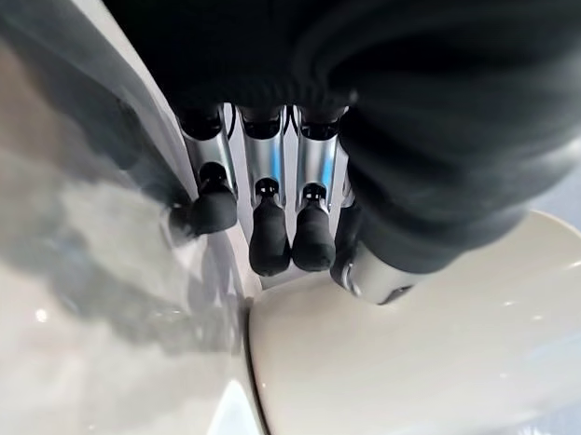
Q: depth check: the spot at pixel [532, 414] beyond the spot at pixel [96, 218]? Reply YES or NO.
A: YES.
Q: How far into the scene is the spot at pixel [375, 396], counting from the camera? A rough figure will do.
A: 109mm.
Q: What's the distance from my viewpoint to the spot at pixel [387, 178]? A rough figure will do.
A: 71mm.
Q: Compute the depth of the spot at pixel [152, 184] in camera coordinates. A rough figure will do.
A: 98mm.
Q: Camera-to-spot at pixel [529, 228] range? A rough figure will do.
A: 114mm.
